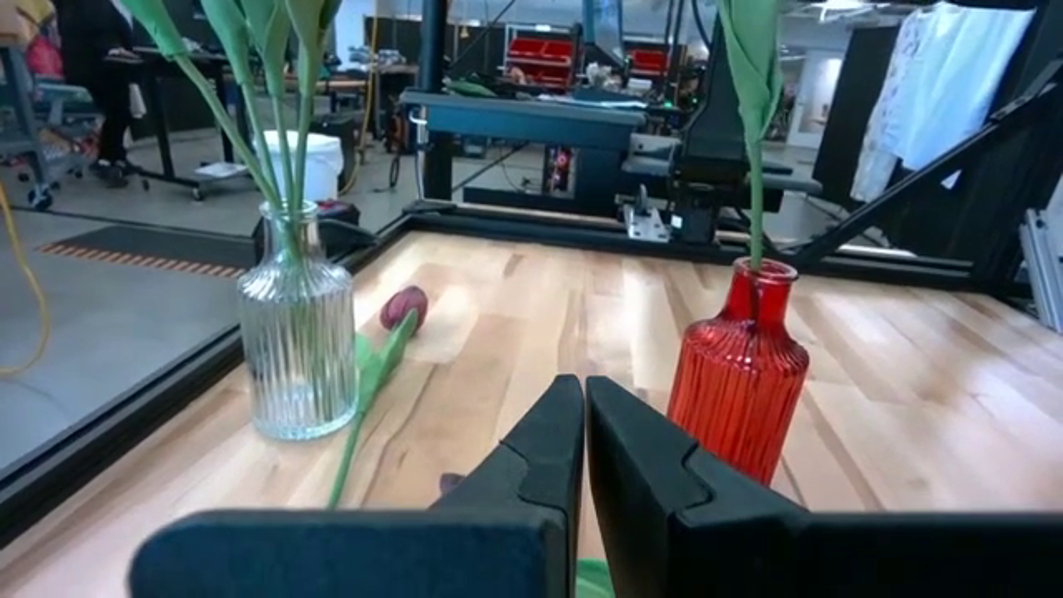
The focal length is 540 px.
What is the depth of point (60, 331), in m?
2.038
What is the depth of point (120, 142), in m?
4.055
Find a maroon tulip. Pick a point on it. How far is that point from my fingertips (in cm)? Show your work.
Where the fingertips would meet: pixel (586, 397), depth ~ 11.0 cm
Maroon tulip: pixel (404, 308), depth ~ 41.5 cm
Ahead = object depth - fingertip depth = 41.5 - 11.0 = 30.5 cm
Right of the fingertips ~ -11.2 cm
Down from the fingertips ~ -1.6 cm
Straight-line distance = sqrt(ahead**2 + right**2 + down**2) = sqrt(30.5**2 + (-11.2)**2 + (-1.6)**2) = 32.5 cm
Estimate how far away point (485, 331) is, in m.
0.449
